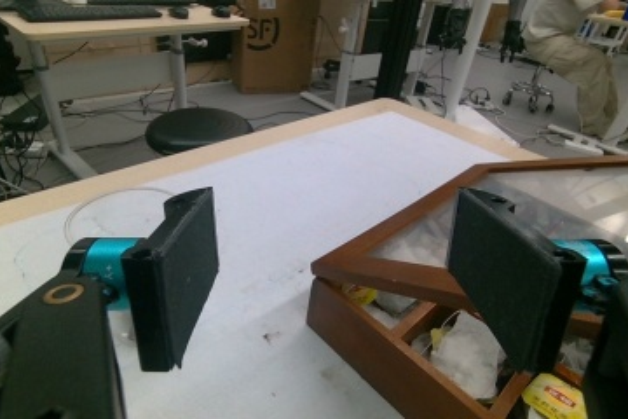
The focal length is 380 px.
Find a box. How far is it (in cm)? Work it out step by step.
Pixel: (273, 48)
Edges: (232, 46), (313, 46)
Size in the image = 313 - 232 = 81 px
True size ~ 55.5 cm
Distance from the camera = focal length * true size / size in the image = 380 * 55.5 / 81 = 260.4 cm
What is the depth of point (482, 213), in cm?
8.7
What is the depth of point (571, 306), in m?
0.064
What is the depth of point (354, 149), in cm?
55.5
